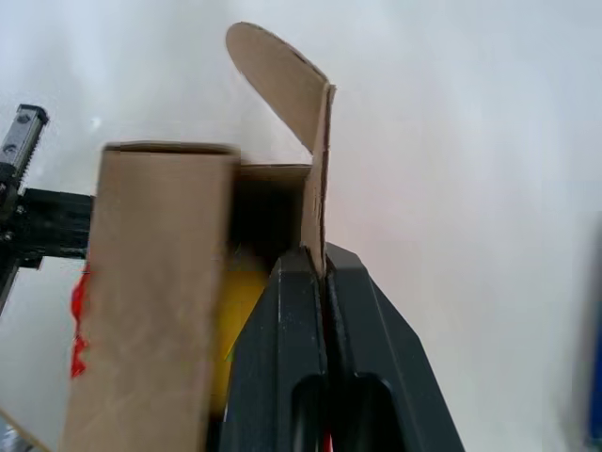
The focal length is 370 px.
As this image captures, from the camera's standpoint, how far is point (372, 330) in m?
0.06

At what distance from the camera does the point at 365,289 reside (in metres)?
0.07

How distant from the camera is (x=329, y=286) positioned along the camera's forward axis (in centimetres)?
6.9

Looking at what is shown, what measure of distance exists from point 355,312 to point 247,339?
0.061ft

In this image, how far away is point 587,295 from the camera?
0.607 feet

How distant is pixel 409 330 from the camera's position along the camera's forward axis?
0.210 ft

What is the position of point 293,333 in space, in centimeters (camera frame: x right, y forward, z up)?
(-0.1, 6.0, -1.8)

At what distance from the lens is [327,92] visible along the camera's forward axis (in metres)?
0.07

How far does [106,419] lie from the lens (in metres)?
0.10

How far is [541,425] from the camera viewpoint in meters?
0.18

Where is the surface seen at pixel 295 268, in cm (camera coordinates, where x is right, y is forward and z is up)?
(0.0, 7.4, -0.9)

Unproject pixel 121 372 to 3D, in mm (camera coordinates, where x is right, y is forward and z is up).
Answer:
(-47, 98, -39)

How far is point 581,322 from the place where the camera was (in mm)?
184
